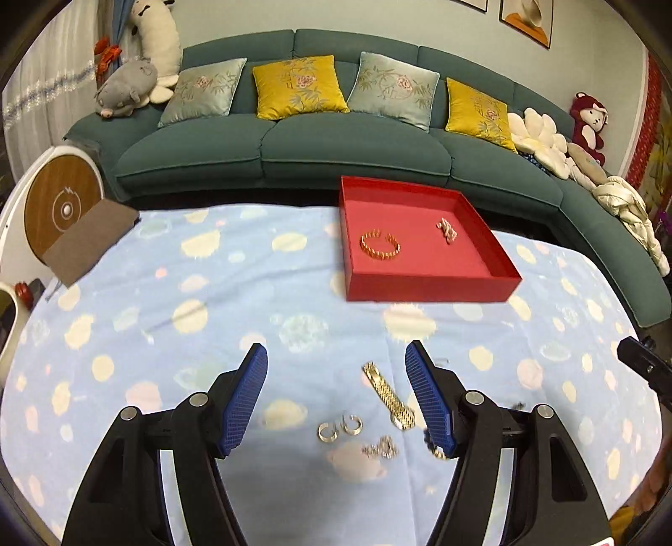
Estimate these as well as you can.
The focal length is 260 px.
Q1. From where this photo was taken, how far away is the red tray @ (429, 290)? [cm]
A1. 29.4

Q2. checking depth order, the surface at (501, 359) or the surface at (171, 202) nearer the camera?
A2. surface at (501, 359)

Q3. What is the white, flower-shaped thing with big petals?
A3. It looks like a flower-shaped cushion.

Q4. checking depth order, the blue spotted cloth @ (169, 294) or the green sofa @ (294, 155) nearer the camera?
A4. blue spotted cloth

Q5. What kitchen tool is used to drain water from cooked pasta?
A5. a colander

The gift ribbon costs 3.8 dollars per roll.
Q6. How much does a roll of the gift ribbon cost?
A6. A roll of the gift ribbon costs 3.8 dollars.

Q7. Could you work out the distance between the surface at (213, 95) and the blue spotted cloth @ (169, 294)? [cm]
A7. 114.7

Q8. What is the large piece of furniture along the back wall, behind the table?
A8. a sofa

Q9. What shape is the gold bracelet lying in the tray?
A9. round, like a ring

